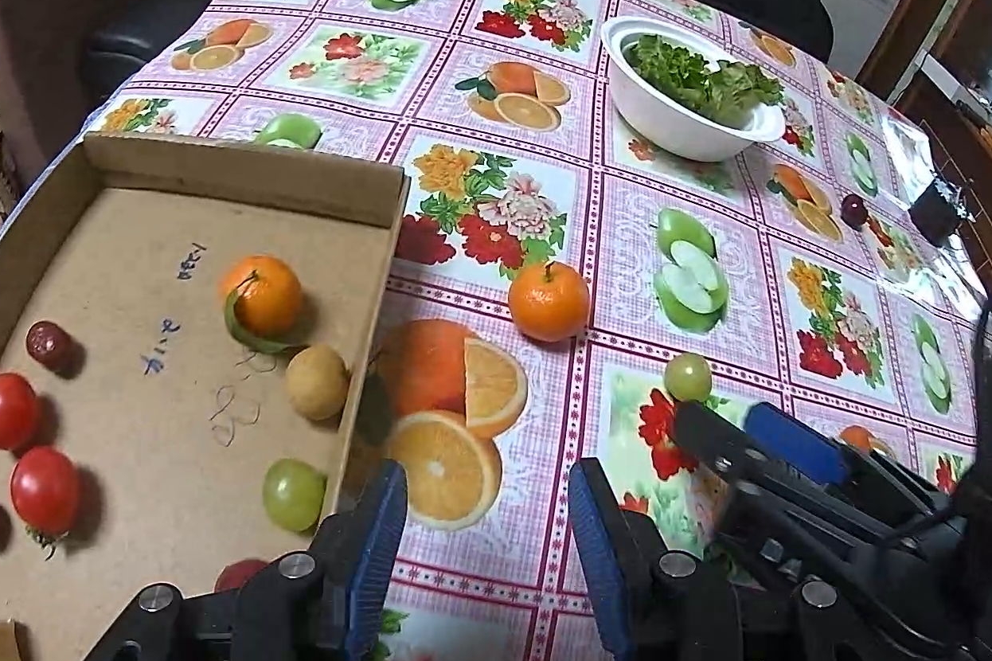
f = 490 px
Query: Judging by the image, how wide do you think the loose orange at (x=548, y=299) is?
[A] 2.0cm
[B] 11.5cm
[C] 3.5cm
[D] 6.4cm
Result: C
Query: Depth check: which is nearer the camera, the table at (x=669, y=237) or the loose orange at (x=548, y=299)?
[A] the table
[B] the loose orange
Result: B
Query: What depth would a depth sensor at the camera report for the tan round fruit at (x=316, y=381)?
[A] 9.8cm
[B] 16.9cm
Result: B
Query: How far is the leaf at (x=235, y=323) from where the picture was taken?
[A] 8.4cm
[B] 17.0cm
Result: B
